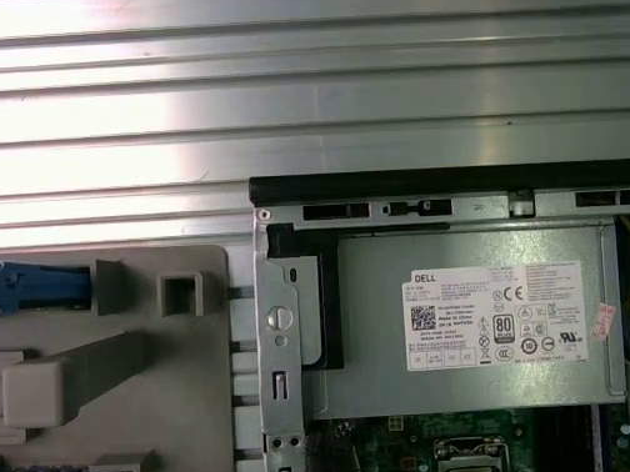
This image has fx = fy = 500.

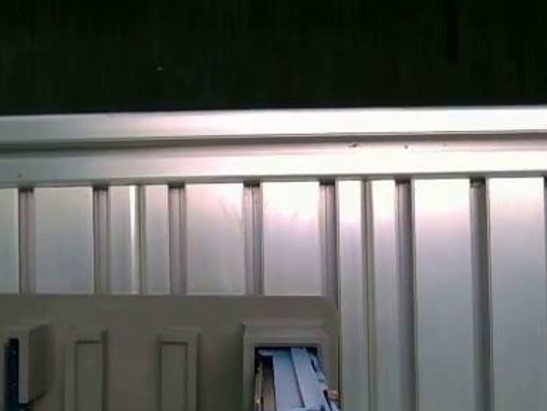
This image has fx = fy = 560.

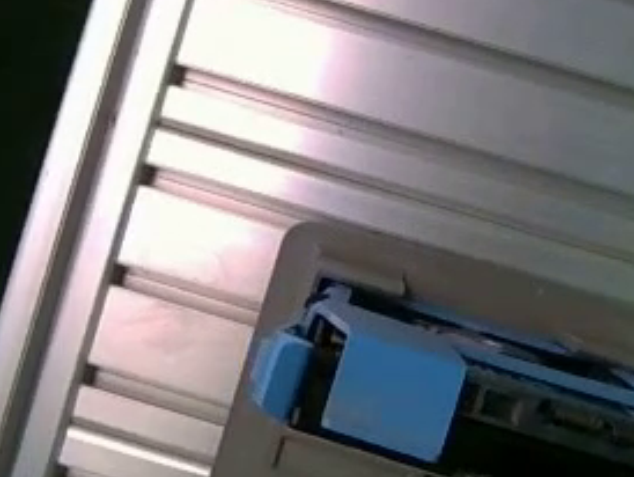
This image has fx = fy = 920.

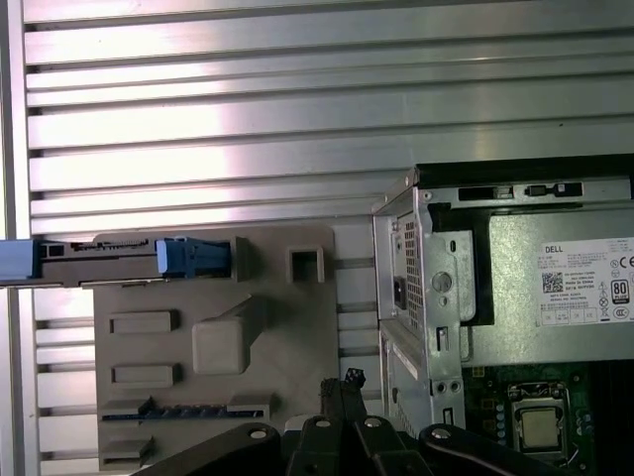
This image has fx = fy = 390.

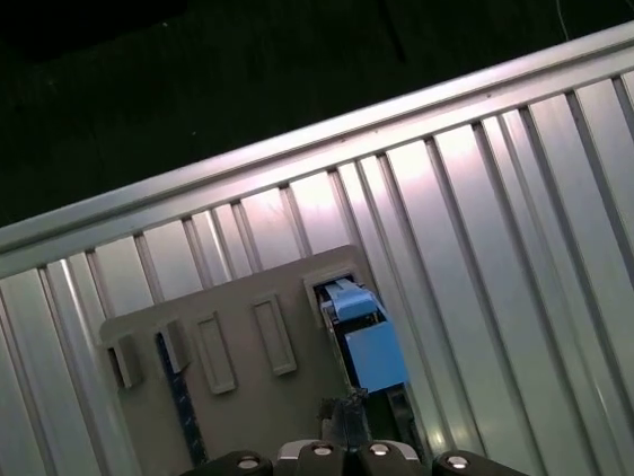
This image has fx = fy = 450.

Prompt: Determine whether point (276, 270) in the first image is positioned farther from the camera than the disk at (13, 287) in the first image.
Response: No

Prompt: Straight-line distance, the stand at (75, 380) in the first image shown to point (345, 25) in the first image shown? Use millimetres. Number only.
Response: 304

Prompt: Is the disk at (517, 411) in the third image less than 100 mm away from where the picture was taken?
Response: No

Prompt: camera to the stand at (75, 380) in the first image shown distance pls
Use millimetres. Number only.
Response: 230

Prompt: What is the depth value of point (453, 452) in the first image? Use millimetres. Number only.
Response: 337

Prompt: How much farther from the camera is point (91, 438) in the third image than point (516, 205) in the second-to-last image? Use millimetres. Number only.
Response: 170

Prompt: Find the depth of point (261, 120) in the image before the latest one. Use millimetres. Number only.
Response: 358

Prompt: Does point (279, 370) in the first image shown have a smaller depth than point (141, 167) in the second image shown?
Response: Yes

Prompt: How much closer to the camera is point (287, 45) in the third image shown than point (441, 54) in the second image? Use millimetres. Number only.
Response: 794

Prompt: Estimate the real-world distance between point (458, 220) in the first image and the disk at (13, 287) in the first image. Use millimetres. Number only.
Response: 210

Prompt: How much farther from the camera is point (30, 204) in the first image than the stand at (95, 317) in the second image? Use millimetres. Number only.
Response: 84

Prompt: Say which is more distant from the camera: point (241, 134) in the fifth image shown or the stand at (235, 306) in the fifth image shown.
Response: point (241, 134) in the fifth image shown

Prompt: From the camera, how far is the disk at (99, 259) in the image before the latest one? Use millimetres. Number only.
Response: 203

